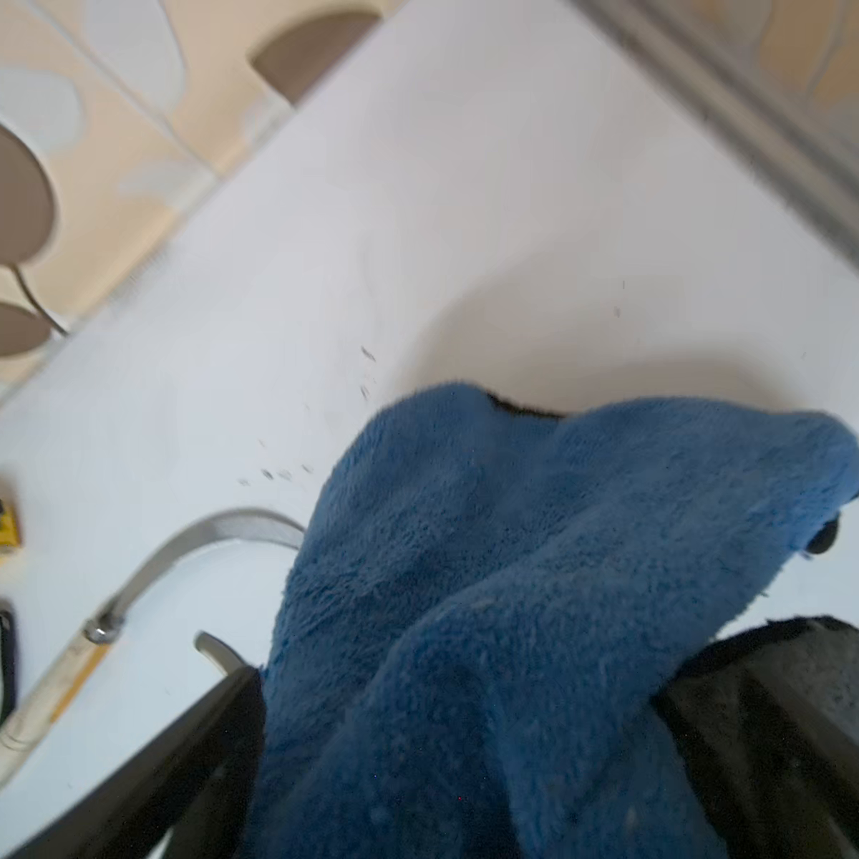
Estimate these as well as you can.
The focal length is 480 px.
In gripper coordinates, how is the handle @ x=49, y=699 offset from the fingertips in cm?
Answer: left by 30.2cm / down by 21.2cm / forward by 14.5cm
